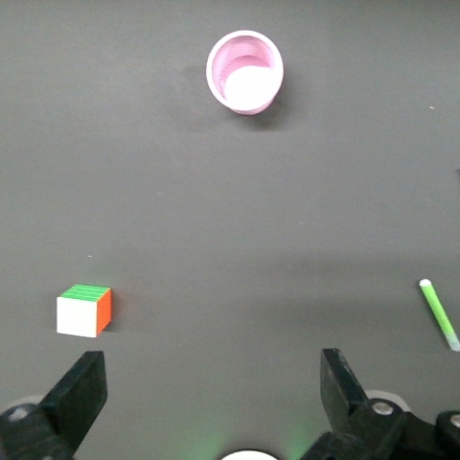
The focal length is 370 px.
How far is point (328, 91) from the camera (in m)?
0.53
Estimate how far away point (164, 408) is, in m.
0.64
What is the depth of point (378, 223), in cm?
55.8
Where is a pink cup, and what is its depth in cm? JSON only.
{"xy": [245, 71], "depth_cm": 51.6}
